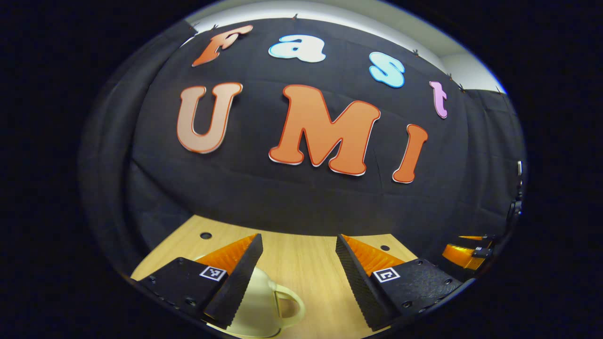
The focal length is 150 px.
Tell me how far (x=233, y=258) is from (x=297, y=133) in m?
0.499

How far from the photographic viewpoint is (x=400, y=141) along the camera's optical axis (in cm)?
56.9

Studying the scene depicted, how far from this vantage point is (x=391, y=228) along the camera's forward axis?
0.720 metres

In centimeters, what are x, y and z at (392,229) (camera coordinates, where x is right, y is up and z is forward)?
(54.7, -38.8, 72.3)

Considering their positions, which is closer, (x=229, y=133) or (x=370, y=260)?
(x=370, y=260)

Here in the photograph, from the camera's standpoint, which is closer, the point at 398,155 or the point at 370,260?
the point at 370,260

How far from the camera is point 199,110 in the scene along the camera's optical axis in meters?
0.487

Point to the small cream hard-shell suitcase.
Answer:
(264,306)

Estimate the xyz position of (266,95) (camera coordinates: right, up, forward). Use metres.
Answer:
(-0.126, 0.324, 0.484)

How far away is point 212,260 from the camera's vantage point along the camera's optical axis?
7.9cm

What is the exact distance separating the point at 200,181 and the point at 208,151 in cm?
16.3

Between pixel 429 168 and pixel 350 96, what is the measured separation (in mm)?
622

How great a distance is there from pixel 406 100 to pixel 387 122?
0.193m

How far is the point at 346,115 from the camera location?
20.41 inches

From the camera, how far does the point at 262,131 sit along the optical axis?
53.0 centimetres

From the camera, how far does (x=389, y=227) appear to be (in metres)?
0.715

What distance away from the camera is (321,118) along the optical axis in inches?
20.35
